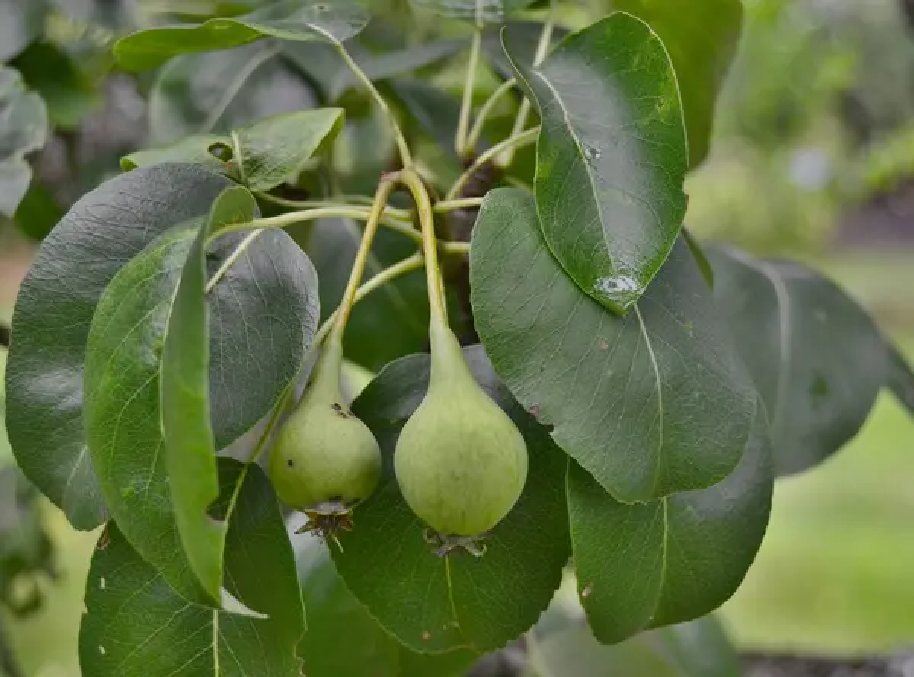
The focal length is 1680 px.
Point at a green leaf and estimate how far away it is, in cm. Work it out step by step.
Pixel: (194, 403)
Edges: (203, 589), (227, 189)
Size in the image = sqrt((227 - 203)**2 + (589 - 189)**2) = 401 px
Real size ~ 7.0 cm
Distance from the camera = focal length * real size / size in the image = 1680 * 7.0 / 401 = 29.3 cm
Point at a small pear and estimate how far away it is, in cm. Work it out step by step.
Pixel: (457, 449)
Edges: (439, 320), (469, 534)
Size in the image = sqrt((469 - 439)**2 + (534 - 320)**2) = 216 px
Real size ~ 4.2 cm
Distance from the camera = focal length * real size / size in the image = 1680 * 4.2 / 216 = 32.7 cm
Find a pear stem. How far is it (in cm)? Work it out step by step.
Pixel: (363, 255)
Edges: (335, 337), (389, 177)
Size in the image = sqrt((389 - 335)**2 + (337 - 177)**2) = 169 px
Real size ~ 3.6 cm
Distance from the camera = focal length * real size / size in the image = 1680 * 3.6 / 169 = 35.8 cm
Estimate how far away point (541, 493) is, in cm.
37.5
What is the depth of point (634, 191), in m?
0.354
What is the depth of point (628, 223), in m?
0.350
